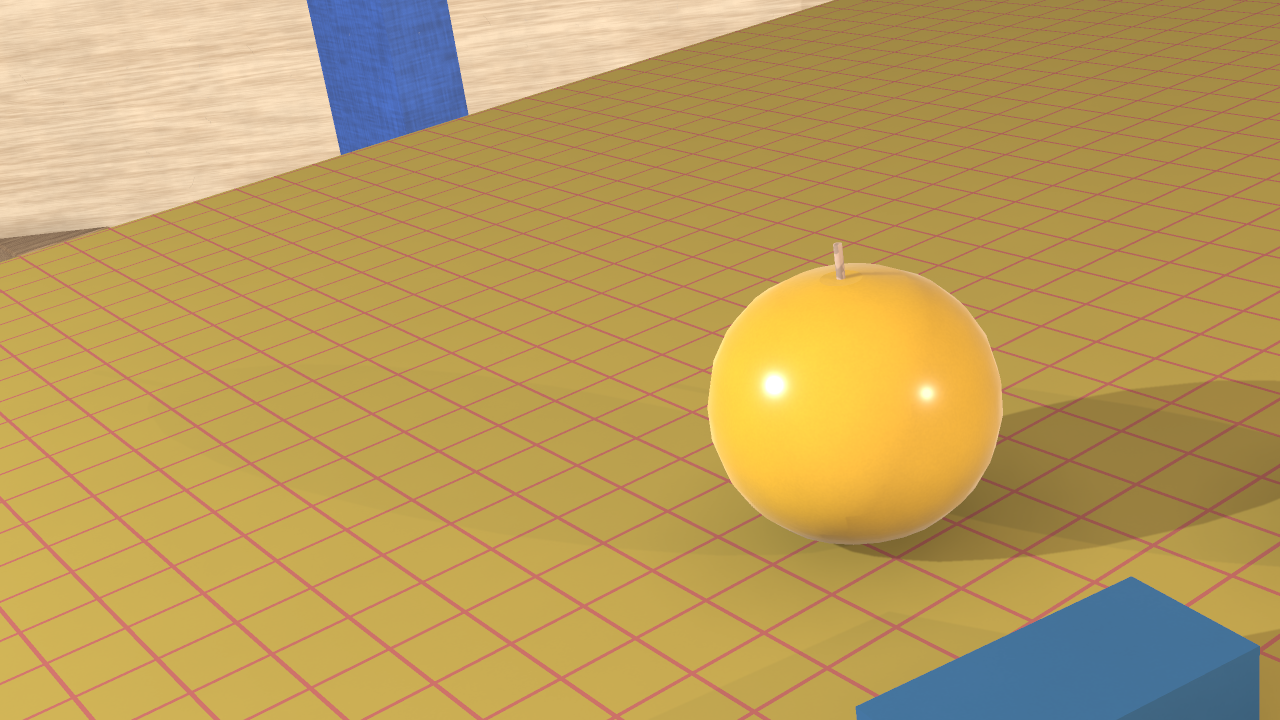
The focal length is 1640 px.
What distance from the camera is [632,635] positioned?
45.1 cm

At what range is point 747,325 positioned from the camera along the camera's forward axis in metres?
0.461

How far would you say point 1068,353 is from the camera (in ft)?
1.892

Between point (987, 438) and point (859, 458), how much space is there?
0.135ft

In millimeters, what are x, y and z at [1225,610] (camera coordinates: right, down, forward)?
(150, 64, 422)

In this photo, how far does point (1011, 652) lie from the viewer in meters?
0.378

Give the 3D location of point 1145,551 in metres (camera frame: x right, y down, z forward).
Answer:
(0.139, 0.053, 0.453)

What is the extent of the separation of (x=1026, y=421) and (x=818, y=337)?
0.405ft

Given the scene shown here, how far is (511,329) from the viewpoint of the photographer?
67.4cm

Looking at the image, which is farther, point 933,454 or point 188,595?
point 188,595

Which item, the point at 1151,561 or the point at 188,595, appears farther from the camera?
the point at 188,595

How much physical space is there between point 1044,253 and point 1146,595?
0.296m

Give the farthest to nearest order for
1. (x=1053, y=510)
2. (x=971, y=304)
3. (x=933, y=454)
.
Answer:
(x=971, y=304)
(x=1053, y=510)
(x=933, y=454)

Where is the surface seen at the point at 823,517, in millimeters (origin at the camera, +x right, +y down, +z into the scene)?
(50, 43, 449)

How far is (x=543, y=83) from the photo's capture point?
2.618 metres

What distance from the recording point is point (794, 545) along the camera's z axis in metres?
0.483

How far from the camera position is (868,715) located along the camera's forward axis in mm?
364

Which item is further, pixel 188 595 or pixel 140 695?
pixel 188 595

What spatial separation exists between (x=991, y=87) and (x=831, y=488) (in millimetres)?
519

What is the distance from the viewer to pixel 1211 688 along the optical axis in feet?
1.190

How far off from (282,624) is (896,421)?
190 mm

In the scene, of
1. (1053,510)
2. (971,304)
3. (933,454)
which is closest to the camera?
(933,454)

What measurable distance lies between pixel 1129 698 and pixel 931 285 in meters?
0.144
